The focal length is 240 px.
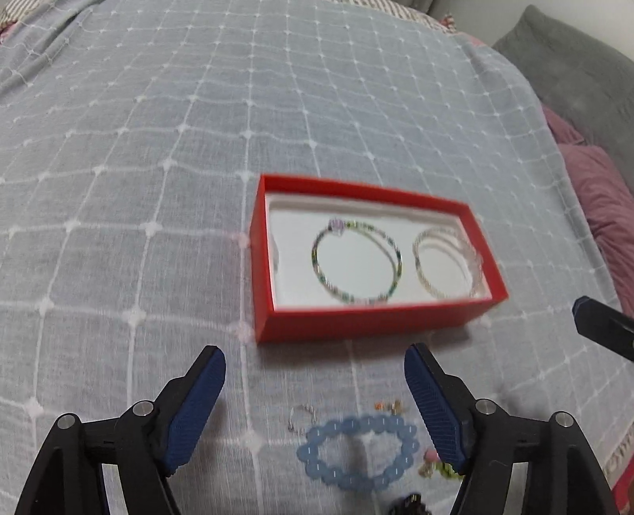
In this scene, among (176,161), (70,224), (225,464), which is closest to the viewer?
(225,464)

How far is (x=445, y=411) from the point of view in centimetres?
7.3

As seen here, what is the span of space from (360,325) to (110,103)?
0.395 meters

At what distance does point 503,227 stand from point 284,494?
1.304 ft

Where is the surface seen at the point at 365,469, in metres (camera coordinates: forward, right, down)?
(0.148, 0.031, 0.129)

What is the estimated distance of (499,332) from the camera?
23.7 centimetres

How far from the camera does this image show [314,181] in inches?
7.34

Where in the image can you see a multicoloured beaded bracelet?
(357,262)

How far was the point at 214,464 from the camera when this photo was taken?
0.126 m

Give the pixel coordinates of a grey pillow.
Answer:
(574,67)

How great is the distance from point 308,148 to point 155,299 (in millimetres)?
220

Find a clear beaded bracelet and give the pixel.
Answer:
(447,262)

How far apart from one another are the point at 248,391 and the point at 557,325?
36.4 centimetres

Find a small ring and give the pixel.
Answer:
(301, 416)

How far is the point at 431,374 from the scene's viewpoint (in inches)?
3.49

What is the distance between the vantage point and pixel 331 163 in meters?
0.294

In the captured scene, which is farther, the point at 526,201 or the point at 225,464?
the point at 526,201

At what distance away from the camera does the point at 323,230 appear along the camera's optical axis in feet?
0.626

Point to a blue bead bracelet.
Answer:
(358,451)

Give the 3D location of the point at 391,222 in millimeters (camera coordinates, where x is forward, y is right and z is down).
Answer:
(214, 57, -33)

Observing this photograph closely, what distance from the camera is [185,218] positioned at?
0.672 ft

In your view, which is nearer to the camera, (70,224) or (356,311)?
(356,311)

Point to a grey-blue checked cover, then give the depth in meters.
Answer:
[158, 197], 0.208 meters
